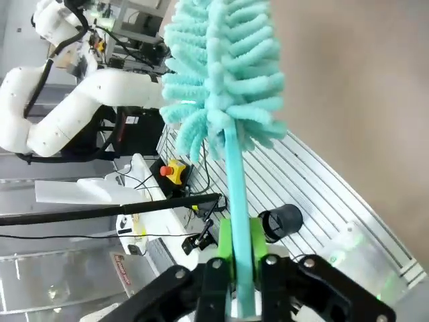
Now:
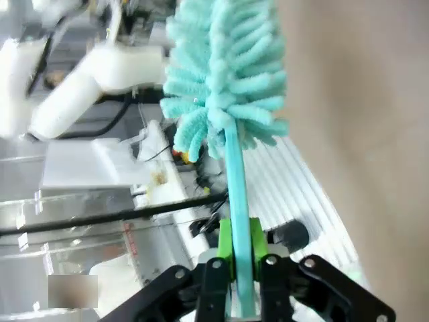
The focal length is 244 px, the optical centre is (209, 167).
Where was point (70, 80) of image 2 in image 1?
[68, 99]
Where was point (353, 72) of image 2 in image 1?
[312, 52]
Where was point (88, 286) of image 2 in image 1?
out of view
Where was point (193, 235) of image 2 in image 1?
[187, 253]
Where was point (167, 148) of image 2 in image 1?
[152, 176]
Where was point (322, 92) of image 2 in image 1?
[292, 74]
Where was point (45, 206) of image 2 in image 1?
[23, 261]
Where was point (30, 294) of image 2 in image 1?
out of view
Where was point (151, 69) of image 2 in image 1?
[142, 90]
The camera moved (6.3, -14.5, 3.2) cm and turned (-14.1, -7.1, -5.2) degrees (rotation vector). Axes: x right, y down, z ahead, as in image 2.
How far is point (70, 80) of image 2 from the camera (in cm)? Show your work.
In image 1: (68, 99)
Lens distortion: too large to triangulate
Depth by eye ≈ 55.1 cm
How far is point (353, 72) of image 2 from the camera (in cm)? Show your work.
In image 1: (312, 52)
Lens distortion: too large to triangulate
Depth by eye ≈ 26.0 cm
